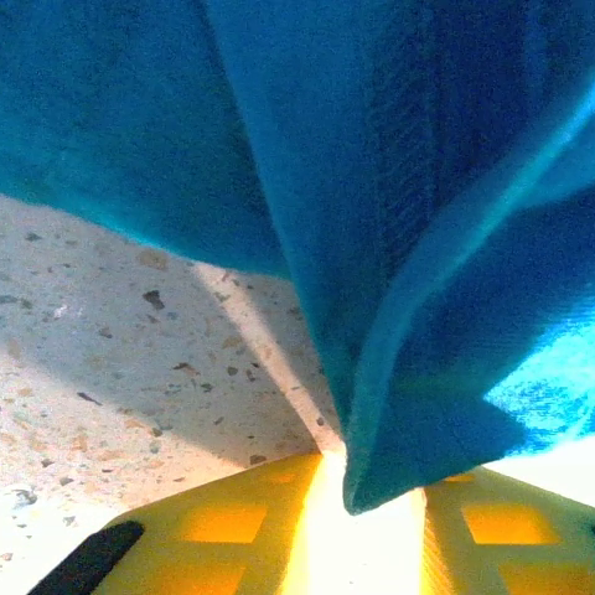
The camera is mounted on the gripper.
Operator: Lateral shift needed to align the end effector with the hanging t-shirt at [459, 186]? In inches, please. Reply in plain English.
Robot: It comes to 0.5 in to the right.
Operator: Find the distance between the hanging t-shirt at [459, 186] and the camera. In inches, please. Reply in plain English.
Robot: 2.6 in.
